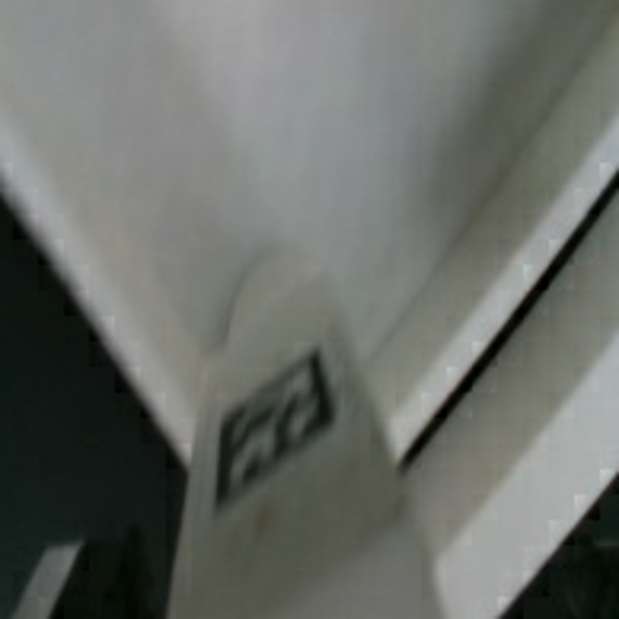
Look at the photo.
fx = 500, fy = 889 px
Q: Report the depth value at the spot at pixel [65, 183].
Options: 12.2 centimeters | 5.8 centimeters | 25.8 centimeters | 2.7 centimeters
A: 12.2 centimeters
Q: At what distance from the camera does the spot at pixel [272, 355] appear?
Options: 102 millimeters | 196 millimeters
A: 102 millimeters
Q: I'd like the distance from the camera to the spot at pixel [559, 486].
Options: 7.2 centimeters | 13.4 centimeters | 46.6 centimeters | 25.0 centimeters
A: 13.4 centimeters
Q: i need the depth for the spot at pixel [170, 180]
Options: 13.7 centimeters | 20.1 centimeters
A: 13.7 centimeters
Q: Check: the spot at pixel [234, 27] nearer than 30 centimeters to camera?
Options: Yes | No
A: Yes
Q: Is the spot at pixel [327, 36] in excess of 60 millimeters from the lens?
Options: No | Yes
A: Yes
